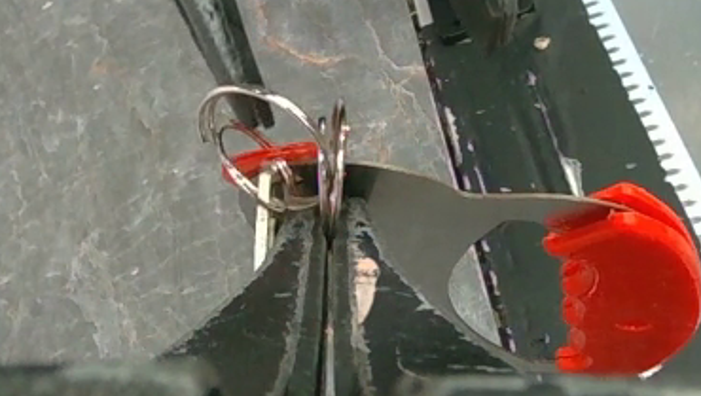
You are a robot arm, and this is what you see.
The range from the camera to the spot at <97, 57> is sixty-nine centimetres.
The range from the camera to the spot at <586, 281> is sixteen centimetres.
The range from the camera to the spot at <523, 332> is forty-five centimetres.
